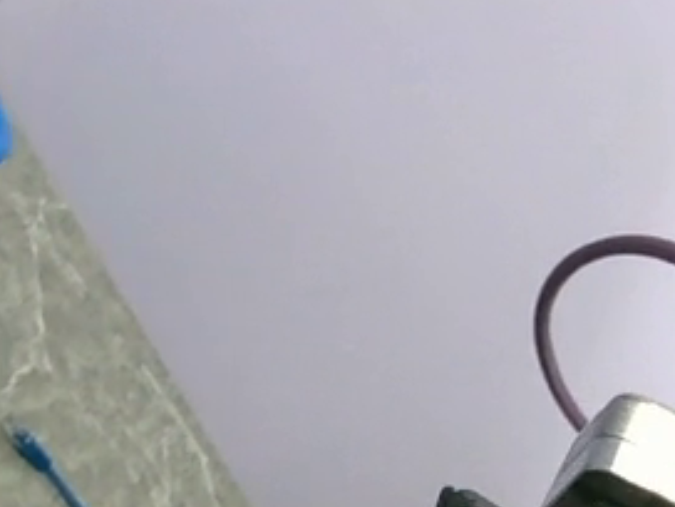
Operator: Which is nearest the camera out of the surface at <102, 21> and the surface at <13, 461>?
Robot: surface at <13, 461>
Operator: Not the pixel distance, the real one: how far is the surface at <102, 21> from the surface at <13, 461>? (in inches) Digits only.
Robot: 19.3
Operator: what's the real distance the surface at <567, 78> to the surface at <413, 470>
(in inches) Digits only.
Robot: 13.4
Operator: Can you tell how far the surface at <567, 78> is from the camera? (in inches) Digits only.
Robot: 31.9
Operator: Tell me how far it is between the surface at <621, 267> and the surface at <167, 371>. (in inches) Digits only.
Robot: 15.5
